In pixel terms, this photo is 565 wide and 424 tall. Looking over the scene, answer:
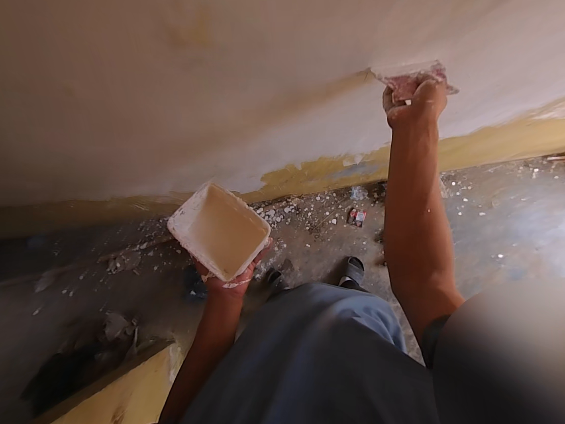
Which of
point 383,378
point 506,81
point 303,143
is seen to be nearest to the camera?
point 383,378

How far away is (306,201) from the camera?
1416 mm

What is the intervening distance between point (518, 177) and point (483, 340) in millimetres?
836

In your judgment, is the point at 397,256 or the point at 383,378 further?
the point at 397,256

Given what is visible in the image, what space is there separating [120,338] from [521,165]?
7.538 feet

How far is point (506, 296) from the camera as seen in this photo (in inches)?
49.53

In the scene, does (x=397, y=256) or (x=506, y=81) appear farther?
(x=506, y=81)

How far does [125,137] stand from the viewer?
1009 millimetres

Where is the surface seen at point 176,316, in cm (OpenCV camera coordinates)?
(-62.6, 61.9, 147.3)

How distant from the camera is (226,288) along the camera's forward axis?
43.6 cm

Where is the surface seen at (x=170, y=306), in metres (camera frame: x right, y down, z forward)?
(-0.658, 0.553, 1.461)

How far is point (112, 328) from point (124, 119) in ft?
3.668

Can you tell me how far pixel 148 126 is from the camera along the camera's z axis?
3.470 feet

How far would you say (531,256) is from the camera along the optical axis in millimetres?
1218

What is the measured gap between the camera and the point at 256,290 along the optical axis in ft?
4.526

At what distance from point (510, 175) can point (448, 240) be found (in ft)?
4.404

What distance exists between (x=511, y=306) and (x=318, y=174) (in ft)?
3.881

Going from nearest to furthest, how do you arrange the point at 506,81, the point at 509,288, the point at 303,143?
the point at 506,81 → the point at 303,143 → the point at 509,288

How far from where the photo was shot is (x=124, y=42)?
2.898 ft

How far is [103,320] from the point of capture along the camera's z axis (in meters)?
1.379

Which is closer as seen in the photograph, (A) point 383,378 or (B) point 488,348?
(A) point 383,378

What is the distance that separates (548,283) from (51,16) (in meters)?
2.149

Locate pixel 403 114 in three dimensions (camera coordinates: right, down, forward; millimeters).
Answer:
(186, -150, 383)
